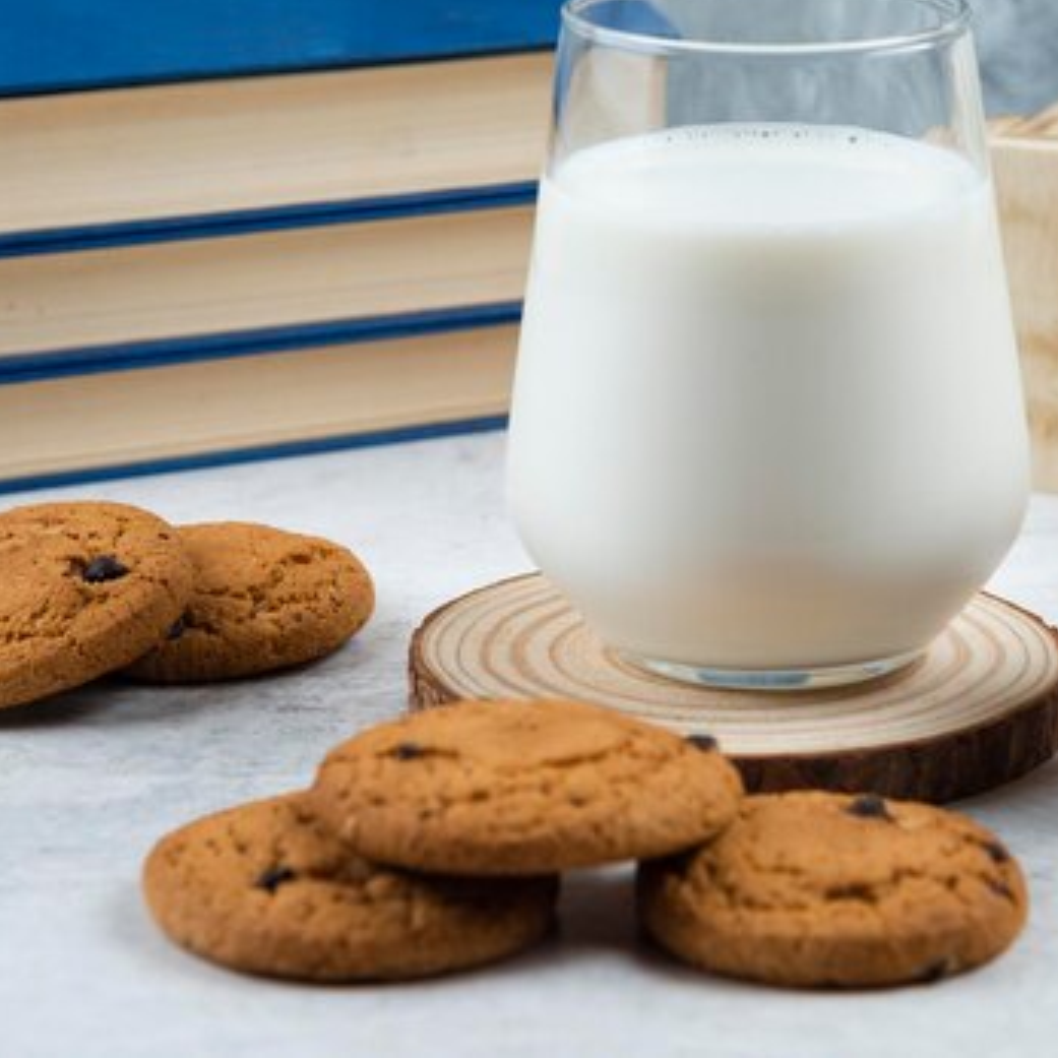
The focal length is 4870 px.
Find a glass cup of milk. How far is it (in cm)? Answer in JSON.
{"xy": [766, 330], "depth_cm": 72.4}
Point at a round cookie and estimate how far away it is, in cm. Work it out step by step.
Location: (522, 788)
Edge pixels: (315, 791), (739, 788)
Span in the image = √((739 − 315)² + (791 − 788)²) = 424 px
True span ≈ 5.9 cm
Distance from the camera = focal length × true span ÷ span in the image = 4870 × 5.9 ÷ 424 = 67.8 cm
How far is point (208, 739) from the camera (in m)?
0.778
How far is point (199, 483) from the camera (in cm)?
92.4
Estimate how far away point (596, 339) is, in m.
0.734
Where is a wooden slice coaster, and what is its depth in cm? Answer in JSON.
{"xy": [782, 736], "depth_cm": 73.3}
